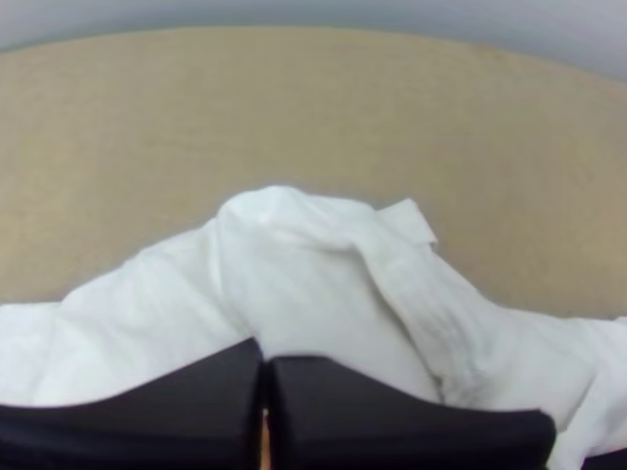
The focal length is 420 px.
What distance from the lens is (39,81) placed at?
0.30 m

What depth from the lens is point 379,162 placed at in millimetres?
300

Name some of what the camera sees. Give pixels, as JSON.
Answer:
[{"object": "white cloth", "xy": [318, 291]}]

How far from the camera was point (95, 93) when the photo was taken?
299mm

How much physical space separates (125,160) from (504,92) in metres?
0.34

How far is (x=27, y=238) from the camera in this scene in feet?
0.79

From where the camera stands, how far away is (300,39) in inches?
13.83

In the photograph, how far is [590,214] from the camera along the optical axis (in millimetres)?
311

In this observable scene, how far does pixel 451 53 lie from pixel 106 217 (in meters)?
0.34

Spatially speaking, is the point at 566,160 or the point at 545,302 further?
the point at 566,160

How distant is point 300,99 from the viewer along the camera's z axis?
1.044 feet

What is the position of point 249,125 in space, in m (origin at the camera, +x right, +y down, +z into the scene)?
(-0.046, -0.081, 0.301)

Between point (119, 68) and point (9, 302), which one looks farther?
point (119, 68)

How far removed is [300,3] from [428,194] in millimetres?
223

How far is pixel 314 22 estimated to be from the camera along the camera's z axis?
38.2 centimetres

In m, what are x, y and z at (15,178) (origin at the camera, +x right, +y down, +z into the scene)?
(-0.222, -0.043, 0.257)

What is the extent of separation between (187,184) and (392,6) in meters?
0.28
